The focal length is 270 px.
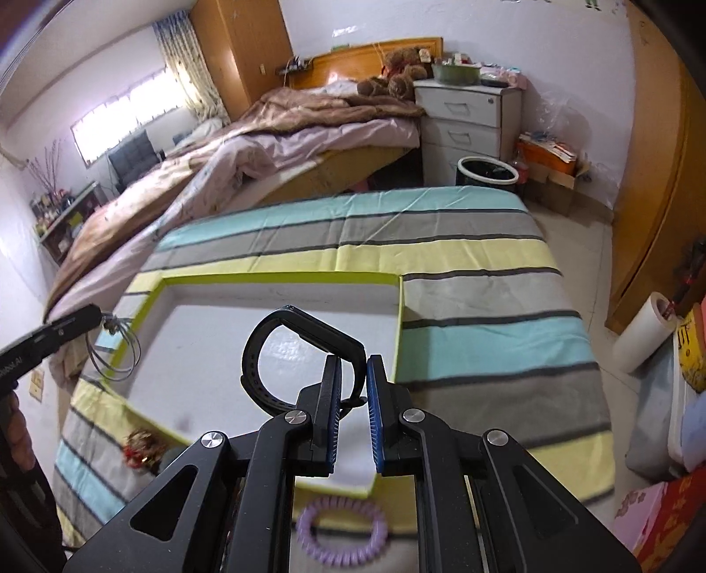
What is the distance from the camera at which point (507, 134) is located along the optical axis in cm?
86.1

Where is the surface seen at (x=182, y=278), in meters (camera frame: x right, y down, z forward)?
(-0.191, -0.020, 0.264)

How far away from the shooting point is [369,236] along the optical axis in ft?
0.947

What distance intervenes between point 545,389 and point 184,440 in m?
0.247

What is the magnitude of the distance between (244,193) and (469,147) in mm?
915

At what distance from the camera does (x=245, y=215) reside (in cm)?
37.8

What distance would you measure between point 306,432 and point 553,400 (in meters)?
0.167

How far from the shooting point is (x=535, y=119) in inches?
34.73

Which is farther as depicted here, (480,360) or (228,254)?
(228,254)

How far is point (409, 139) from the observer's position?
1005 millimetres

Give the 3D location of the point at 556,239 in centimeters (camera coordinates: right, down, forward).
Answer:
(89.0, -24.3, 91.0)

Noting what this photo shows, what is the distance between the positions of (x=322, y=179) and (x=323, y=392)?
91.8 cm

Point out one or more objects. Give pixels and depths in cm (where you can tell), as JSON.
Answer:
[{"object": "wristband", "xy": [287, 347], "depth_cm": 21.1}, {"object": "purple spiral hair tie", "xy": [342, 533]}]

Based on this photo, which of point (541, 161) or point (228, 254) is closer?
point (228, 254)

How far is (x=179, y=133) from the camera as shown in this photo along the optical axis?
1.988m

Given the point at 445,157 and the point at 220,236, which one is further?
the point at 445,157

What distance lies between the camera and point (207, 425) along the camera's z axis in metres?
0.174

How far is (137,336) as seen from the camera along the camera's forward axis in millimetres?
234
